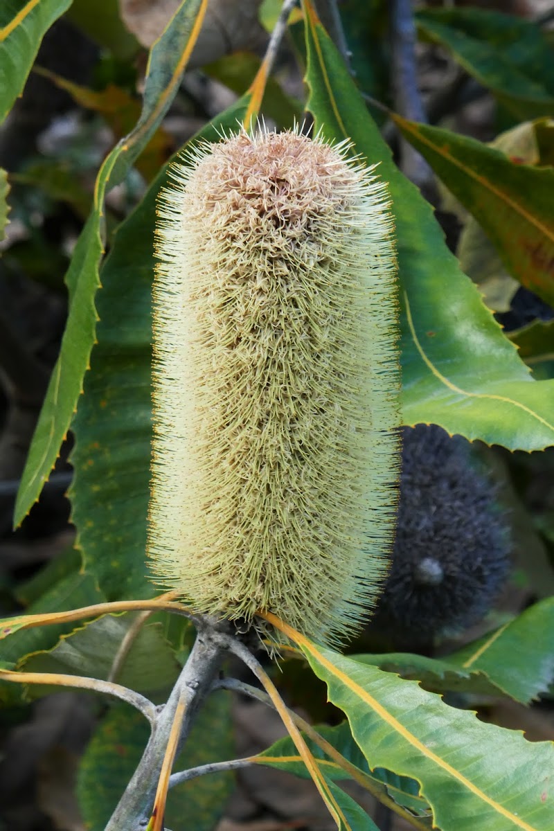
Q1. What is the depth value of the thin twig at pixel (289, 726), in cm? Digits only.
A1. 36.9

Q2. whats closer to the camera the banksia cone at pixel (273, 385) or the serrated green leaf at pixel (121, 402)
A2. banksia cone

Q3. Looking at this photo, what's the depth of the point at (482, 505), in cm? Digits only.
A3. 54.1

